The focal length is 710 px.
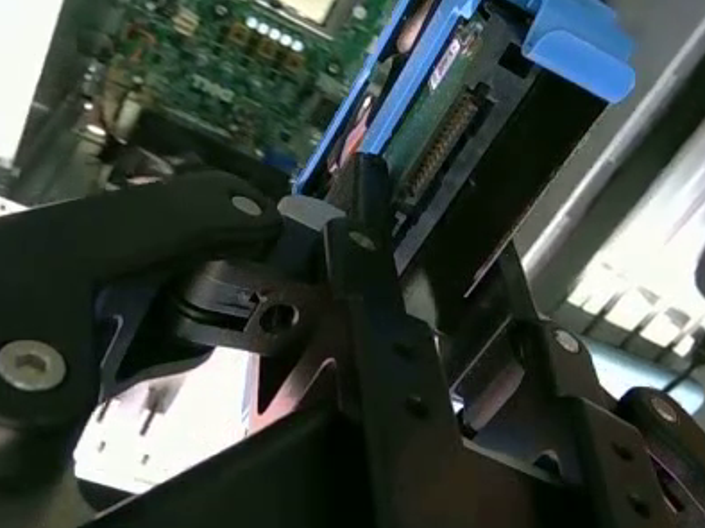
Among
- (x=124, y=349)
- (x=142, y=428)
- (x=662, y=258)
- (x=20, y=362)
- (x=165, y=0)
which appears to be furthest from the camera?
(x=142, y=428)

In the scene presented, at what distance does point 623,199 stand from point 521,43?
21.9cm

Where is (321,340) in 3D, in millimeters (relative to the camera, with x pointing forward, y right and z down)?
(100, -4, 11)

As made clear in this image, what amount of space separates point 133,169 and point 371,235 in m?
0.273

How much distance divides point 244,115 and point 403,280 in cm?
33.0

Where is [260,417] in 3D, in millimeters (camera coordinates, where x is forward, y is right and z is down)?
(109, -14, 24)

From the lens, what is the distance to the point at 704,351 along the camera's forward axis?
0.569m

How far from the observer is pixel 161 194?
0.104 meters

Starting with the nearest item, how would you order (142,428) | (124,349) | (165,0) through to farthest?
(124,349) → (165,0) → (142,428)

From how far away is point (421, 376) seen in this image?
9.0cm

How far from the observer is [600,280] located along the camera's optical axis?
0.562 metres

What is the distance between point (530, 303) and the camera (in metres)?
0.139

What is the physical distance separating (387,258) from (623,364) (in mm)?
513

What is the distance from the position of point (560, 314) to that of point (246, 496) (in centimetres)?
53.7

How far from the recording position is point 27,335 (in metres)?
0.073

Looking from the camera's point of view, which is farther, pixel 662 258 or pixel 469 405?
pixel 662 258

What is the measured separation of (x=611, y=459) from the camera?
9.2 centimetres

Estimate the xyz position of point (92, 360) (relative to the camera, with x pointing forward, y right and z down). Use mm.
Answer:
(74, -27, 10)

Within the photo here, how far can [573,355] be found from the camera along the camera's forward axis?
123 mm

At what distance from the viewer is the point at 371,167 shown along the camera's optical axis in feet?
0.486

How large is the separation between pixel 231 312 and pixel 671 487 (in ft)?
0.243

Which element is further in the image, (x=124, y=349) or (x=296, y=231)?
(x=296, y=231)
